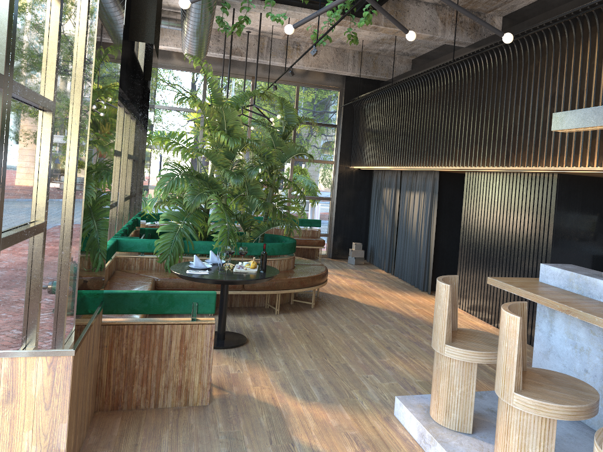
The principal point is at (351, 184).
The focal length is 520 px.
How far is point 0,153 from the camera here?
2.58m

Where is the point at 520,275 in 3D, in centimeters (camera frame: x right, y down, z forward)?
(207, 111, 638)

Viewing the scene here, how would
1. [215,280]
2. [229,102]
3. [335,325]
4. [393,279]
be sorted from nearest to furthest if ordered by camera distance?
[215,280] → [335,325] → [229,102] → [393,279]

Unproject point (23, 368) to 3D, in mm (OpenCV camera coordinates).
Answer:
(-1671, 941, 2665)

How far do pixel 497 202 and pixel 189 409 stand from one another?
15.3 feet

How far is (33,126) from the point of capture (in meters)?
2.65

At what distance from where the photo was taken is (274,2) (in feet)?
21.3

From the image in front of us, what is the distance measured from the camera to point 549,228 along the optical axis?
19.6 ft

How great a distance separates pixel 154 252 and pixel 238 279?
1875 mm

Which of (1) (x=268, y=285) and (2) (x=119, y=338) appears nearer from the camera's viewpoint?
(2) (x=119, y=338)

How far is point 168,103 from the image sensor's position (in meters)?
10.6

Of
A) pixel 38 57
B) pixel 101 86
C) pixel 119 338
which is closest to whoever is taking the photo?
pixel 38 57

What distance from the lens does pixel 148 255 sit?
21.4 feet

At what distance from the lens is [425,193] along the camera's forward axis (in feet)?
29.3

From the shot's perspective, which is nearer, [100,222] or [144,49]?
[100,222]

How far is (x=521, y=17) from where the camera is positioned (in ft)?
24.8

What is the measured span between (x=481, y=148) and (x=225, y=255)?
11.2 feet

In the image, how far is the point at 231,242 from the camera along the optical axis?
6780 millimetres

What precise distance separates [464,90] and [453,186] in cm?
227

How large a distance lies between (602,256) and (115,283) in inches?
216

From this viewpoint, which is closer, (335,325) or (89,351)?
(89,351)

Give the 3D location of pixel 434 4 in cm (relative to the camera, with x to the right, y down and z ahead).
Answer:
(121, -264, 766)

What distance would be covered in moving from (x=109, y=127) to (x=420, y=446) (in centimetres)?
297
